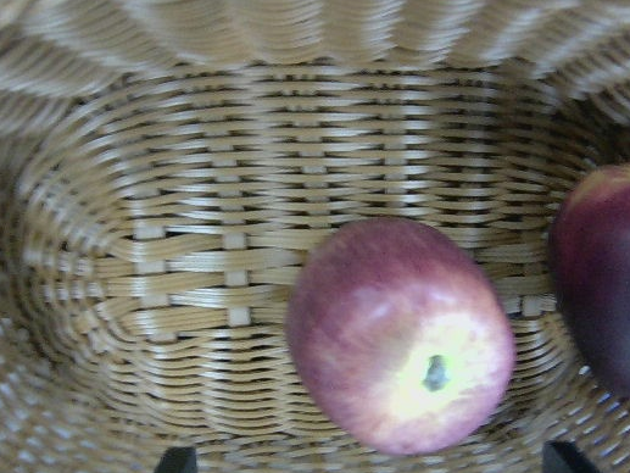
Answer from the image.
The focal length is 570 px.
**I'm trying to figure out if the point at 321,368 or the point at 460,124 is closer to the camera. Which?**
the point at 321,368

**How far apart, point to point, are the point at 347,154 and the point at 573,328?**
10.3 centimeters

**i need the depth for the point at 43,142**
20.3 centimeters

**From this vantage point, how far off is the point at 308,361?**
18.2 centimeters

**Checking: how far is the point at 347,154 from my camera right now?**
22.0 centimeters

